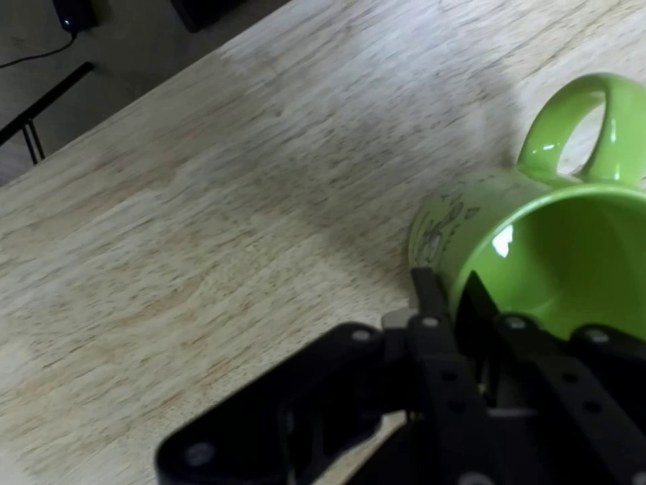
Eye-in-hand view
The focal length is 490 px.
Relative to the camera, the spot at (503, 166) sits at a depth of 23.8 cm.
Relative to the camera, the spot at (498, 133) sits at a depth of 23.6 cm.
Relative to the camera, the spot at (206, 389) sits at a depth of 26.6 cm.
